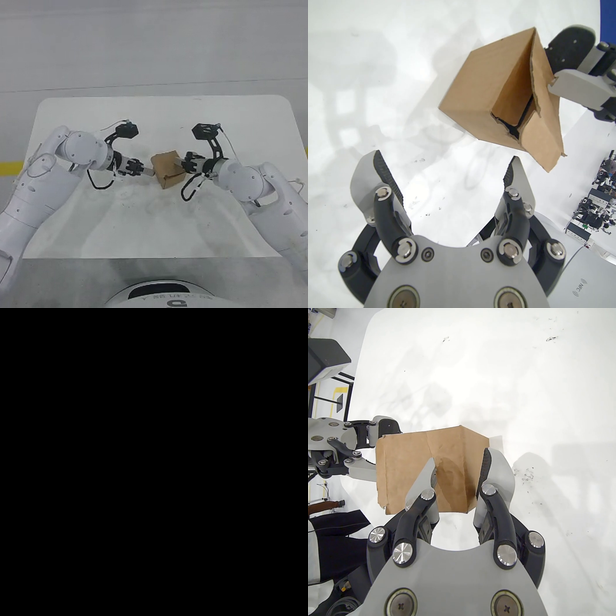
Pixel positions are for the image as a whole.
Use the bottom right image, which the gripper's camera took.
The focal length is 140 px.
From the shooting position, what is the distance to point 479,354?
20.3cm

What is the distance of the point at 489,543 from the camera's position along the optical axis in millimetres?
63

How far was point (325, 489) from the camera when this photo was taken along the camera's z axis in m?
2.514

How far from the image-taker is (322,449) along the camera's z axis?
149 millimetres

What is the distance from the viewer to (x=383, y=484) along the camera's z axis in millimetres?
149

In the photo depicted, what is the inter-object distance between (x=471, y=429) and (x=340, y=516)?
105.1cm

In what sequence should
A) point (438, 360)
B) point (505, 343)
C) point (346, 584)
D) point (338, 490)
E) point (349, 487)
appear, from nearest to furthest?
point (505, 343) < point (438, 360) < point (349, 487) < point (346, 584) < point (338, 490)

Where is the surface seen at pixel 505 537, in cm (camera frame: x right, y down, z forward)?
(1.9, 3.5, 6.3)

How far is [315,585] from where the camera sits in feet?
1.842

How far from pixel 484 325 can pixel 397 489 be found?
266mm

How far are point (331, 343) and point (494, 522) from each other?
0.244 meters

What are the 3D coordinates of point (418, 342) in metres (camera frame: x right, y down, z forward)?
(-0.095, -0.252, 0.276)

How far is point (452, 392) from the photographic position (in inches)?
9.06

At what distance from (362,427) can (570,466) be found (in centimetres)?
28.1

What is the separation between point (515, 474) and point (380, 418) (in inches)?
8.74

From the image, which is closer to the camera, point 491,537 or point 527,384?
point 491,537

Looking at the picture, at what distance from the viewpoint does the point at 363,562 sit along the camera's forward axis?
0.808 m

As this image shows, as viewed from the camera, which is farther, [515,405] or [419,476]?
[515,405]

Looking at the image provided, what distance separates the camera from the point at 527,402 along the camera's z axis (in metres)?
0.169

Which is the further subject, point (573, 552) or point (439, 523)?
point (439, 523)

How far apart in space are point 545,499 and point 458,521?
133 millimetres

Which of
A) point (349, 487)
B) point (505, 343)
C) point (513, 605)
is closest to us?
point (513, 605)

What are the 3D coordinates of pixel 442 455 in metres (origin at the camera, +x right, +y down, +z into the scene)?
(-0.019, -0.005, 0.125)
